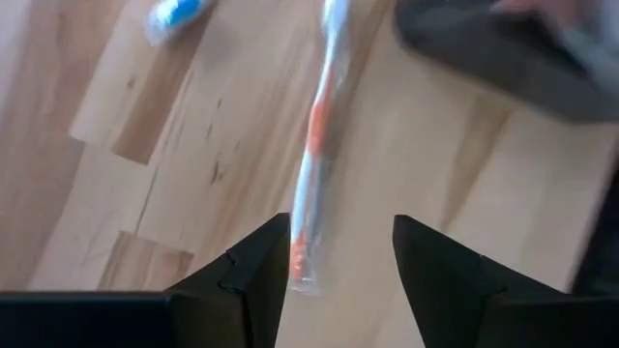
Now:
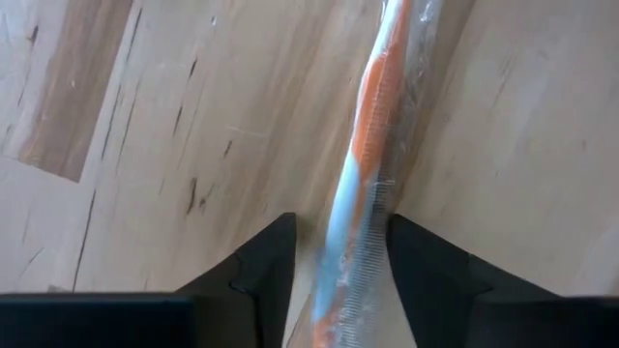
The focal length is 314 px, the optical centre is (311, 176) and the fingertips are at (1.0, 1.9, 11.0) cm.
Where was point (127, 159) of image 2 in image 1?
[178, 152]
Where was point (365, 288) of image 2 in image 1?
[317, 224]
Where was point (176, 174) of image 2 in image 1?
[206, 161]
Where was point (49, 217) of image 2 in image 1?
[126, 186]
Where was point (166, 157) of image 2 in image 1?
[201, 151]
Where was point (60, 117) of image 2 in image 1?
[140, 128]
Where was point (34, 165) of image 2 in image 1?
[121, 155]
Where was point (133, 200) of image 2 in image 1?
[179, 175]
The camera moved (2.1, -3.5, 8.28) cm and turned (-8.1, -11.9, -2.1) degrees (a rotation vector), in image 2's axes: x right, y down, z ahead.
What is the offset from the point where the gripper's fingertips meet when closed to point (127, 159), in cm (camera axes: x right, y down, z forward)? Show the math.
Same point in image 1: (178, 152)
Lens distortion: small
Without the rotation = (178, 152) rotated by (8.1, 11.9, 2.1) degrees = (249, 106)
Parallax in x = 249 - 127 = 122 px
Pixels from centre = 249 - 311 = -62 px
Depth = (focal length × move right - pixels from centre × move ahead) / parallax = (314 × 2.1 - (-62) × 8.28) / 122 = (659.4 - (-513.36)) / 122 = 1172.76 / 122 = 9.6 cm
Right of the camera = (x - centre x) × depth / focal length = (127 - 311) × 9.6 / 314 = -5.6 cm
Down from the camera = (y - centre y) × depth / focal length = (159 - 176) × 9.6 / 314 = -0.5 cm
Offset = (right, down, depth) - fingertips = (-5.6, -0.5, 9.6) - (1.0, 1.9, 11.0) = (-6.6, -2.4, -1.4) cm
Would closing now pinch that exact spot? no
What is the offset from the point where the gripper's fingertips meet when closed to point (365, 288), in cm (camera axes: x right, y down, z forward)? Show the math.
Same point in image 1: (317, 224)
Lens distortion: small
Without the rotation = (317, 224) rotated by (8.1, 11.9, 2.1) degrees = (382, 181)
Parallax in y = 181 - 288 = -107 px
Pixels from centre = 181 - 176 = 5 px
Depth = (focal length × move down - pixels from centre × move ahead) / parallax = (314 × (-3.5) - 5 × 8.28) / (-107) = (-1099 - 41.4) / (-107) = -1140.4 / (-107) = 10.7 cm
Right of the camera = (x - centre x) × depth / focal length = (365 - 311) × 10.7 / 314 = 1.8 cm
Down from the camera = (y - centre y) × depth / focal length = (288 - 176) × 10.7 / 314 = 3.8 cm
Offset = (right, down, depth) - fingertips = (1.8, 3.8, 10.7) - (1.0, 1.9, 11.0) = (0.8, 1.9, -0.3) cm
Would closing now pinch that exact spot? maybe
